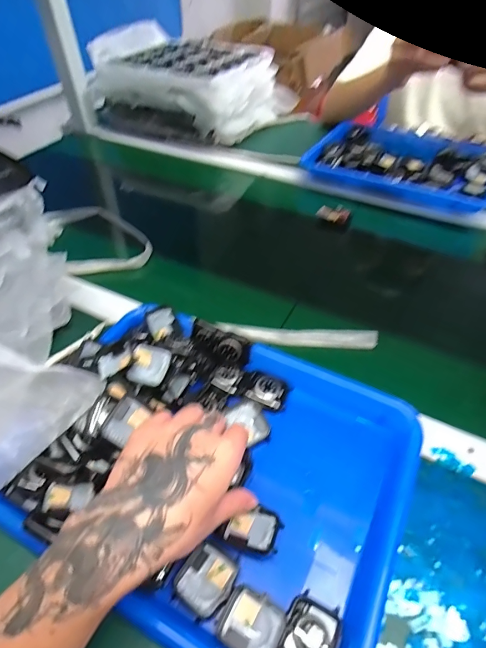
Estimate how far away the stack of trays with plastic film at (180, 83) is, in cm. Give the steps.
Edge pixels: (87, 53), (297, 101)
True span ≈ 47.6 cm
Span in pixels = √((297 − 87)² + (101 − 53)²) = 215 px
Focal length ≈ 390 px
Depth = focal length × true span / span in pixels = 390 × 47.6 / 215 = 86.3 cm
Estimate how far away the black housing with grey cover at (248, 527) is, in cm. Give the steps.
Edge pixels: (224, 523), (273, 549)
True span ≈ 4.5 cm
Span in pixels = √((273 − 224)² + (549 − 523)²) = 55 px
Depth = focal length × true span / span in pixels = 390 × 4.5 / 55 = 31.9 cm
